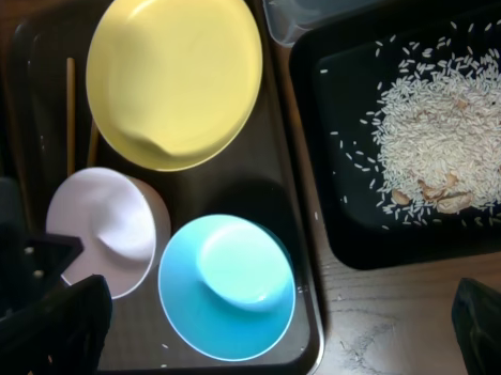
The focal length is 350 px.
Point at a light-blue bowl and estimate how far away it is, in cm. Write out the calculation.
Position in the image: (227, 280)
Endpoints: (158, 287), (293, 287)
Size in the image = 293 − 158 = 135 px
True size ≈ 11.6 cm
Depth = focal length × true size / size in the image = 350 × 11.6 / 135 = 30.1 cm
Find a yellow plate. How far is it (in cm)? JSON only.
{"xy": [175, 69], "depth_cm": 33.7}
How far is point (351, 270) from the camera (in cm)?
29.9
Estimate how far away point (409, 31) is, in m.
0.278
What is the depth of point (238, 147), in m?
0.323
